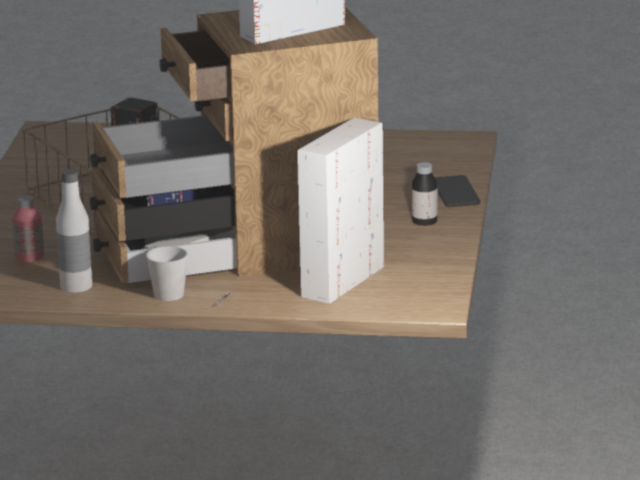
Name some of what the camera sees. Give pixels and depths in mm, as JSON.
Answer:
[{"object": "phone", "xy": [456, 191], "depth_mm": 5366}]

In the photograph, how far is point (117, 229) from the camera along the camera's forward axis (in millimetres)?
4928

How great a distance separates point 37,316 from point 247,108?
0.547 m

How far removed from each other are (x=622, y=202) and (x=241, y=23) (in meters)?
2.357

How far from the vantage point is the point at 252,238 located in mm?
4987

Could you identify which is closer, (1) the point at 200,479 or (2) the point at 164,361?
(1) the point at 200,479

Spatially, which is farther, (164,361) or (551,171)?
(551,171)

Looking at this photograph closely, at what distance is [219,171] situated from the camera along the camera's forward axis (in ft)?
16.194

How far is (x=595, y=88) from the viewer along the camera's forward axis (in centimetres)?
789.1

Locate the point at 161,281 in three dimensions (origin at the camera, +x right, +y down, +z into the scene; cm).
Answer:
(-29.4, 7.7, 489.3)

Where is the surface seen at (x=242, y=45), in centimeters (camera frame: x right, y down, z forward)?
(-14.3, -36.0, 488.9)

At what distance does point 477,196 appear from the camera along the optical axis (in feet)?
17.515

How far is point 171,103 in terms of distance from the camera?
308.71 inches

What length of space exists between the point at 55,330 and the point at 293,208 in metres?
1.527

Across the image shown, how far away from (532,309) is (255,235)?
1588 mm

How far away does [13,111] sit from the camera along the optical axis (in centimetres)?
780.4

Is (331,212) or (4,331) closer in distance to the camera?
(331,212)

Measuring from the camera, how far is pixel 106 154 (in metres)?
4.968
